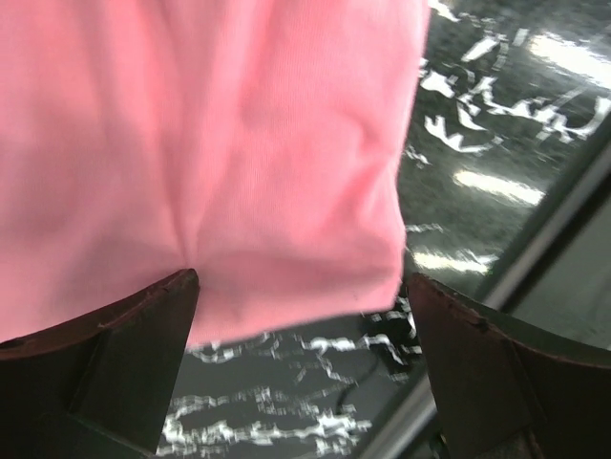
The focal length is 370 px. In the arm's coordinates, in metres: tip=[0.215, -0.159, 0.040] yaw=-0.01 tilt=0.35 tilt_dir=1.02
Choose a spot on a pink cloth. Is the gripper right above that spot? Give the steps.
Pink cloth: pixel (220, 139)
Where the gripper would land: (301, 279)
Gap right in the picture ≈ -0.027 m
Gap up in the picture ≈ 0.057 m
Picture right, in the arm's axes = (cos(yaw), sin(yaw)) = (cos(-0.01), sin(-0.01)) = (1.000, -0.010)
Picture up, in the arm's axes = (-sin(yaw), cos(yaw)) = (0.010, 1.000)
Move = gap right × picture right + gap up × picture up = -0.027 × (1.000, -0.010) + 0.057 × (0.010, 1.000) = (-0.026, 0.057) m
Goal = tip + move = (0.215, -0.159) + (-0.026, 0.057) = (0.189, -0.102) m
Length of the move = √((-0.026)² + 0.057²) = 0.063 m
Lined up (within 0.02 m)? 0.063 ≥ 0.02, so no
